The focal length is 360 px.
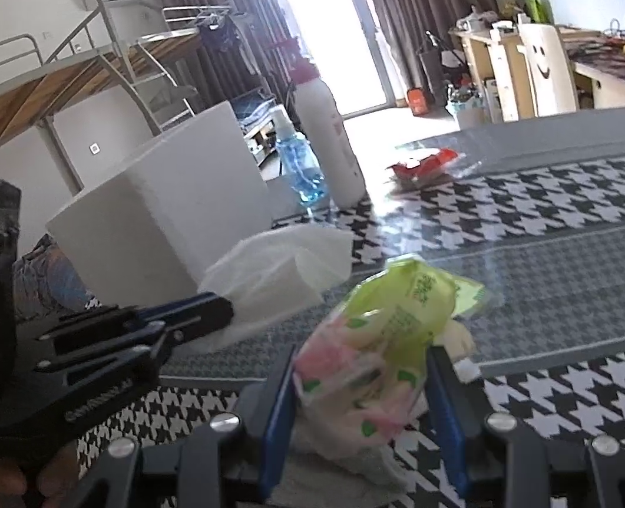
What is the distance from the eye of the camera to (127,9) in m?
2.82

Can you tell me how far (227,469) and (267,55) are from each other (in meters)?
3.96

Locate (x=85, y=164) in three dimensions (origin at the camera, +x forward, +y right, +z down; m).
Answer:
(2.416, -1.847, -0.707)

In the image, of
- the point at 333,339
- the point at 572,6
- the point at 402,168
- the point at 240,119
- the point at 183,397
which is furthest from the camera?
the point at 240,119

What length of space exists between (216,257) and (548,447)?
0.968 feet

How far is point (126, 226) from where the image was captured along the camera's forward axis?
0.27 meters

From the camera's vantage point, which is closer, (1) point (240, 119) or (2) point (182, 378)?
(2) point (182, 378)

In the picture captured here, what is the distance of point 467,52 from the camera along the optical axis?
7.521 ft

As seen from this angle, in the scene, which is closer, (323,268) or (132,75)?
(323,268)

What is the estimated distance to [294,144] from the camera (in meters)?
0.42

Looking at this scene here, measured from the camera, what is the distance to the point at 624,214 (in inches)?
8.43

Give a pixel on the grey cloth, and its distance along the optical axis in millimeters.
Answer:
(325, 486), 144 millimeters

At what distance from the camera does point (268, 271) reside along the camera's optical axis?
0.20m

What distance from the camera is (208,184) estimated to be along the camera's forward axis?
0.32m

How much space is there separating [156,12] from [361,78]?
260.0 cm

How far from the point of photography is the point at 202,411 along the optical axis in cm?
24.1

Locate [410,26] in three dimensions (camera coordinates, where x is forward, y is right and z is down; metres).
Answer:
(2.965, 0.887, -2.261)

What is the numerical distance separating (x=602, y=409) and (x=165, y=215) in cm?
31.3
